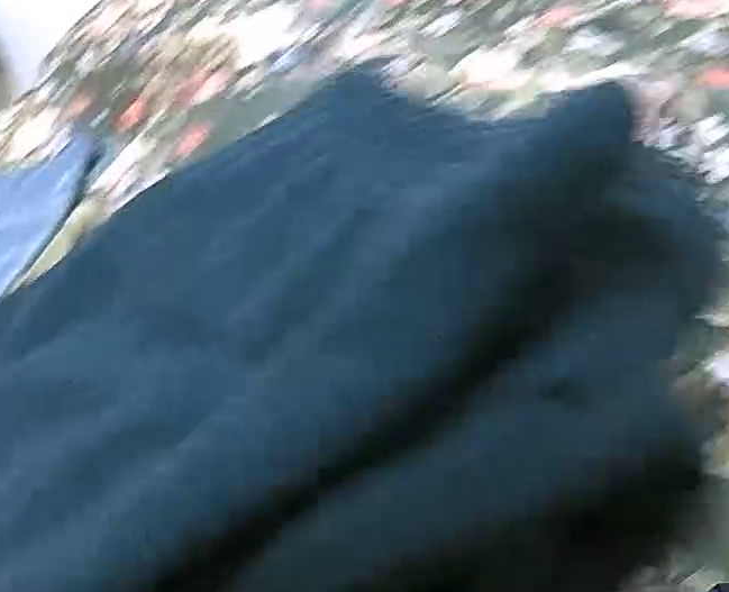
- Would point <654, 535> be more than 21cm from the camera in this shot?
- No.
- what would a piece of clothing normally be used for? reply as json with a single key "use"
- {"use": "wearing on the body"}
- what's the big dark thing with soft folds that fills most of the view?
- it's a piece of dark blue fabric, probably some clothing.
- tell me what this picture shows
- a blurry close-up of dark blue cloth lying on a multicoloured patterned surface, with a bit of lighter blue material at the left edge.
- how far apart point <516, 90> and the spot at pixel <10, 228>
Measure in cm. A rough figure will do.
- 42cm.
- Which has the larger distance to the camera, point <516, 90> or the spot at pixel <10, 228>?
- The spot at pixel <10, 228>.
